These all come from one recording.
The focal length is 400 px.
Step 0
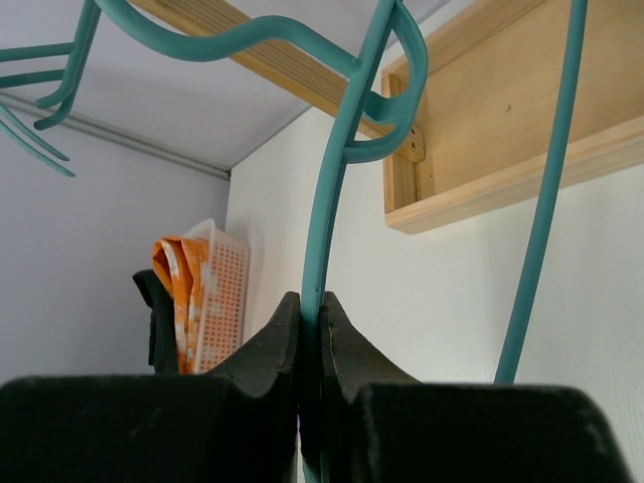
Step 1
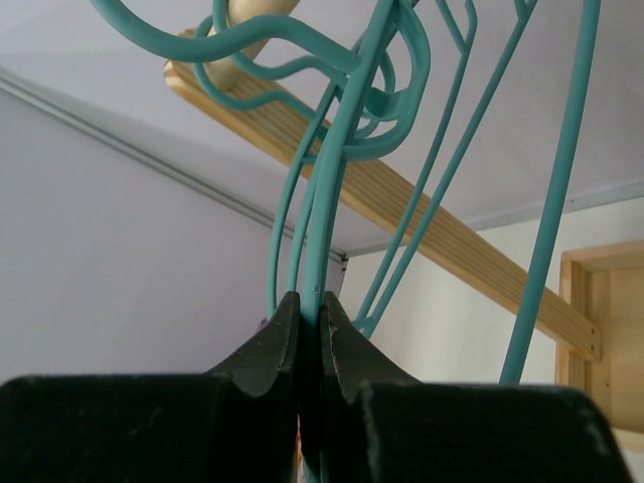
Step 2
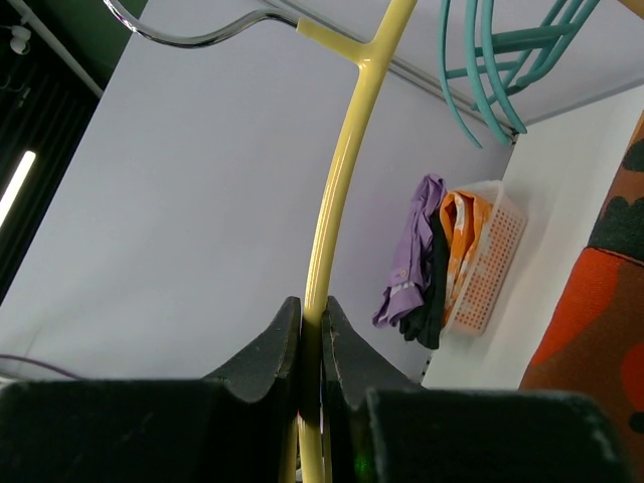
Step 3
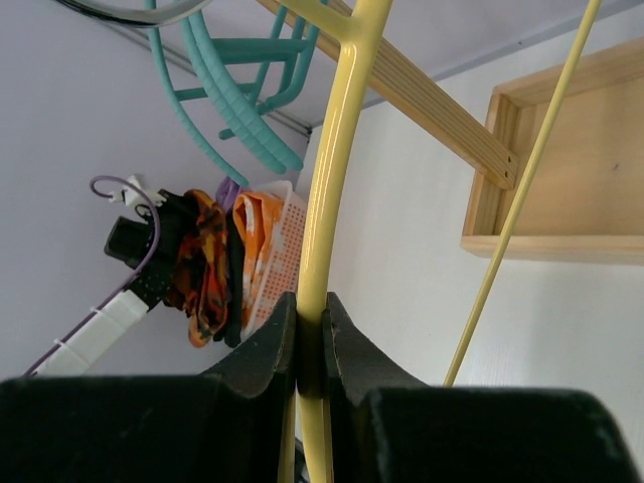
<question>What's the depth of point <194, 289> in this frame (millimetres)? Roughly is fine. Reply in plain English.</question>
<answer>From the look of it, point <194, 289> is 763 millimeters from the camera.</answer>
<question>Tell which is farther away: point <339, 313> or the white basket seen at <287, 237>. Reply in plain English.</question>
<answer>Between point <339, 313> and the white basket seen at <287, 237>, the more distant from the lens is the white basket seen at <287, 237>.</answer>
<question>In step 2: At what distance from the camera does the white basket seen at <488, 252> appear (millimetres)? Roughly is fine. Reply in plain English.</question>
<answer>The camera sees the white basket seen at <488, 252> at a depth of 776 millimeters.</answer>
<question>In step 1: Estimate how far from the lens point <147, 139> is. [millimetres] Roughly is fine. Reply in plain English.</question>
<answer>The z-distance from the camera to point <147, 139> is 827 millimeters.</answer>
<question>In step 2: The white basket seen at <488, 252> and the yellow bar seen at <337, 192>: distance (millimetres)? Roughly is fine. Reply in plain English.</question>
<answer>The straight-line distance between the white basket seen at <488, 252> and the yellow bar seen at <337, 192> is 742 millimeters.</answer>
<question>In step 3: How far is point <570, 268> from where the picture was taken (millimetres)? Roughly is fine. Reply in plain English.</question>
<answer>Measured from the camera, point <570, 268> is 440 millimeters away.</answer>
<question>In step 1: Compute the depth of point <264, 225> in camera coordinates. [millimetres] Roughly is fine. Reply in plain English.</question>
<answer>The depth at point <264, 225> is 1031 millimeters.</answer>
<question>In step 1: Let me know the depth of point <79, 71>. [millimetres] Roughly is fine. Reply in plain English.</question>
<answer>The distance from the camera to point <79, 71> is 672 millimeters.</answer>
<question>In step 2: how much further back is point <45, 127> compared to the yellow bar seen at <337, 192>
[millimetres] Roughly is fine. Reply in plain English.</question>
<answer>The additional distance from the camera to point <45, 127>, beyond the yellow bar seen at <337, 192>, is 2483 millimeters.</answer>
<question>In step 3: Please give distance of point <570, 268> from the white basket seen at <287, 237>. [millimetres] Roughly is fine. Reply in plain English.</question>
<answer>Point <570, 268> and the white basket seen at <287, 237> sit about 529 millimeters from each other.</answer>
